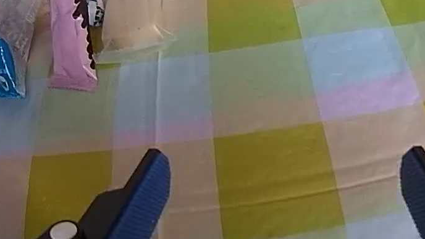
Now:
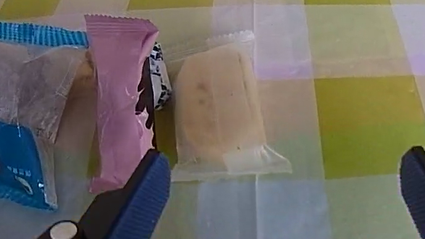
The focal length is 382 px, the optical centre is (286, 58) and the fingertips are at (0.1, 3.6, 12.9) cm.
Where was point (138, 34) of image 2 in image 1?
out of view
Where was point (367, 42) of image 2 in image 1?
out of view
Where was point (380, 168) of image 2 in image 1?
[252, 42]
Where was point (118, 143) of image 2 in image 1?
[63, 39]
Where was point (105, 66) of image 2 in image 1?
out of view
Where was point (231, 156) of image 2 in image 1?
[134, 34]
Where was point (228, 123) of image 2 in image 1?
[134, 17]
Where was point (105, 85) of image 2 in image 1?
[55, 4]
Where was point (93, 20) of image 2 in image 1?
out of view
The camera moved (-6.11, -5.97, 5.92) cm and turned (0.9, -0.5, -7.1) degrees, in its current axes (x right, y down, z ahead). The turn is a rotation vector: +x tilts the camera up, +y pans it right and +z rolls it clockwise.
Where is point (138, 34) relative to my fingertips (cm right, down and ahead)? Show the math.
In image 1: out of view, so can't triangulate
Depth ≈ 14.9 cm
Right of the camera ≈ -6.1 cm
Down from the camera ≈ -1.0 cm
Offset = (right, down, depth) - fingertips = (-6.1, -1.0, 14.9) - (0.1, 3.6, 12.9) = (-6.2, -4.6, 2.0) cm
Between the fingers? no
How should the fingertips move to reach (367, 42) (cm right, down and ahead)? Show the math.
In image 1: out of view, so can't triangulate
Depth ≈ 21.7 cm
Right of the camera = (x - centre x) × depth / focal length = (367 - 286) × 21.7 / 382 = 4.6 cm
Down from the camera = (y - centre y) × depth / focal length = (42 - 58) × 21.7 / 382 = -0.9 cm
Offset = (right, down, depth) - fingertips = (4.6, -0.9, 21.7) - (0.1, 3.6, 12.9) = (4.5, -4.5, 8.8) cm
Between the fingers? no
